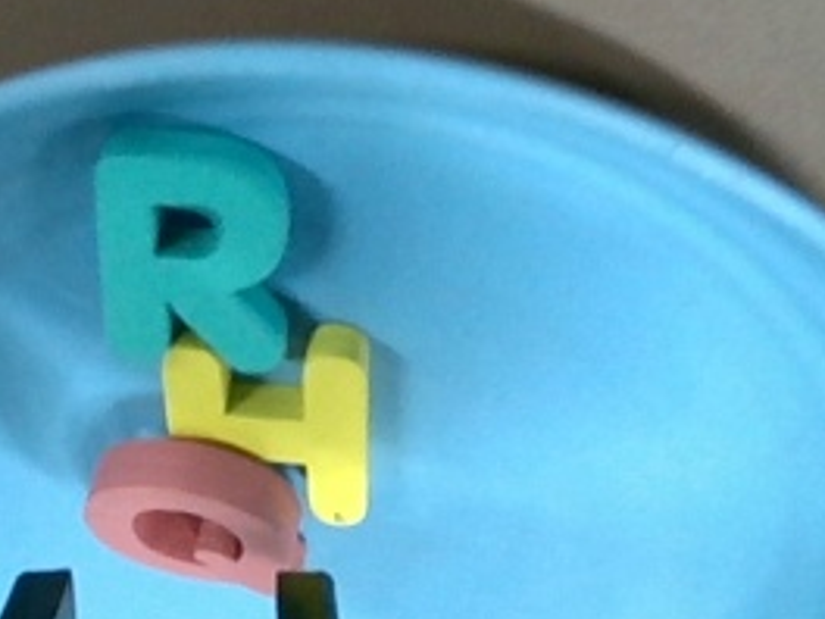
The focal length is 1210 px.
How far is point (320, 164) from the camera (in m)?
0.158
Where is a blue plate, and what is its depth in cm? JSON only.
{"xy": [717, 508], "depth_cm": 17.8}
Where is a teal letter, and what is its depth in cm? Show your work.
Location: (189, 201)
Endpoints: (102, 247), (283, 252)
Span in the image = √((283 - 102)² + (252 - 247)²) = 181 px
Real span ≈ 2.4 cm
Depth = focal length × real span / span in the image = 1210 × 2.4 / 181 = 16.0 cm
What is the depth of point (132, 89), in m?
0.139
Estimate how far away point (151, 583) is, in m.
0.204
